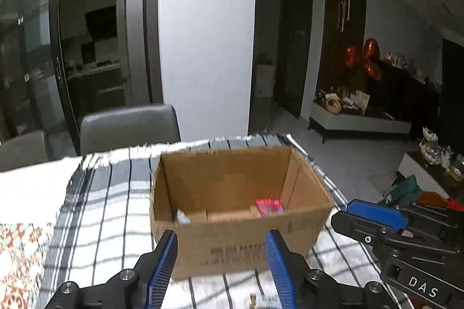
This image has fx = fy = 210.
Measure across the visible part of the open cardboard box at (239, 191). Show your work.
Real span: about 19.9 cm
Opposite edges: (235, 148), (248, 270)
Span in the image = sqrt((248 - 235)^2 + (270 - 148)^2) = 123 px
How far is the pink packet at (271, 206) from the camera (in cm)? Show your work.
Real span: about 5.3 cm
Opposite edges: (256, 208), (282, 205)
Span in the image = sqrt((282 - 256)^2 + (208 - 205)^2) = 26 px
Distance = focal length * real span / span in the image = 210 * 5.3 / 26 = 42.8 cm
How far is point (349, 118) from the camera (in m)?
2.026
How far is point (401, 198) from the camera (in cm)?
43.2
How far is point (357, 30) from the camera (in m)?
1.634
